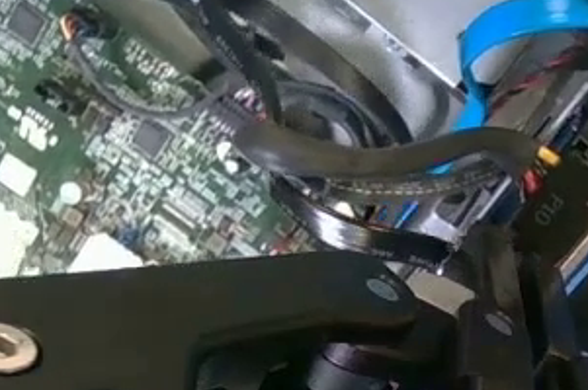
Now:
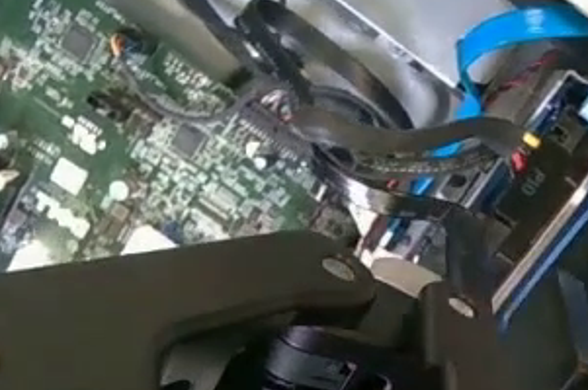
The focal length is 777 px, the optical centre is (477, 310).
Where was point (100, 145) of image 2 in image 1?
[51, 140]
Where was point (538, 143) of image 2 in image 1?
[556, 160]
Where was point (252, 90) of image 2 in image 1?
[225, 84]
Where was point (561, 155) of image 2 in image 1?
[585, 176]
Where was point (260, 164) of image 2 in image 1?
[232, 168]
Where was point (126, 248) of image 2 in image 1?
[79, 257]
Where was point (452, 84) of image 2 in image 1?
[452, 84]
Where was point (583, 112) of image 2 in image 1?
out of view
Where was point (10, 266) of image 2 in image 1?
out of view
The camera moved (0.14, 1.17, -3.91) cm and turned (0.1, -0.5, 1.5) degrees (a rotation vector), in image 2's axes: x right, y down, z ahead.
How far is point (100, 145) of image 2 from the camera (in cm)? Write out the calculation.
In image 1: (51, 140)
Lens distortion: small
Corrected for the turn = (51, 140) rotated by (-0.1, 0.5, -1.5) degrees = (56, 153)
Disparity in x = 56 - 100 = -44 px
Pixels from centre = 56 - 477 = -421 px
Depth = (focal length * move right - pixels from centre * move ahead) / disparity = (777 * 0.14 - (-421) * (-3.91)) / (-44) = (108.78 - 1646.11) / (-44) = -1537.33 / (-44) = 34.9 cm
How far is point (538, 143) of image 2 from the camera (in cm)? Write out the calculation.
In image 1: (556, 160)
Lens distortion: small
Corrected for the turn = (556, 160) rotated by (-0.1, 0.5, -1.5) degrees = (559, 159)
Disparity in x = 559 - 538 = 21 px
Pixels from centre = 559 - 477 = 82 px
Depth = (focal length * move right - pixels from centre * move ahead) / disparity = (777 * 0.14 - 82 * (-3.91)) / 21 = (108.78 - (-320.62)) / 21 = 429.4 / 21 = 20.4 cm
